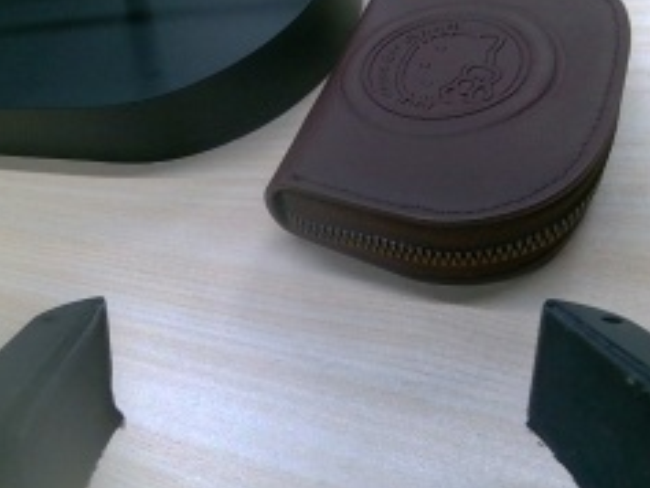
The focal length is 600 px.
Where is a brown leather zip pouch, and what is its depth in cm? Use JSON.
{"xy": [437, 179], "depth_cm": 15.4}
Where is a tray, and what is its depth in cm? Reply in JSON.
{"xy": [108, 64], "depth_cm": 27.6}
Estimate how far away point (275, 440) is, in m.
0.157
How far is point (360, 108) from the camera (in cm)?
17.5
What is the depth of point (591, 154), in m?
0.147
